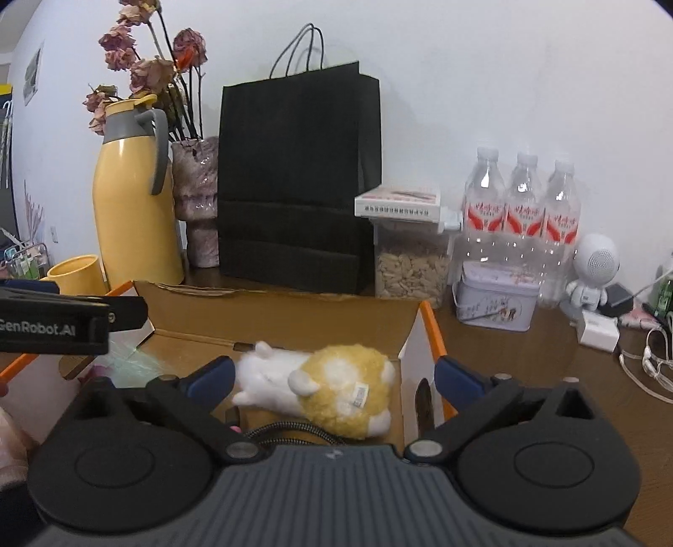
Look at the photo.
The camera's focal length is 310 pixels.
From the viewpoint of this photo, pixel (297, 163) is 16.3 inches away.
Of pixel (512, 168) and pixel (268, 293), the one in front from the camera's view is pixel (268, 293).
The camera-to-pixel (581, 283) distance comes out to 14.8 inches.
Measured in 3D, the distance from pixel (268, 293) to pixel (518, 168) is 15.2 inches.
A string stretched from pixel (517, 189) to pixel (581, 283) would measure 7.1 inches.
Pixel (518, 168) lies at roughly 15.1 inches from the camera.
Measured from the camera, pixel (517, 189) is 15.1 inches away.
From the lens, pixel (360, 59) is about 16.6 inches away.
